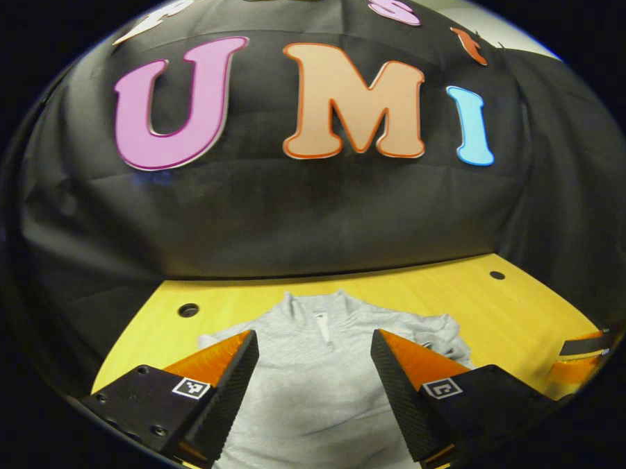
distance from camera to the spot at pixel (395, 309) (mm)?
423 millimetres.

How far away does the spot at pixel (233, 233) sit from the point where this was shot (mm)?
453 millimetres.

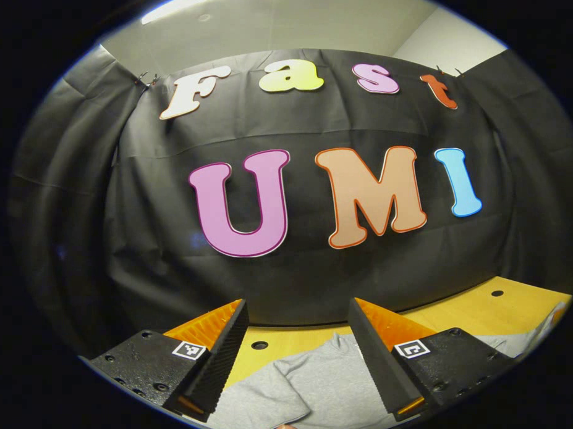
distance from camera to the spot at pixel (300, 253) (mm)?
538 millimetres.

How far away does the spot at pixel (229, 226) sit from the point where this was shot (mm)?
564 millimetres.

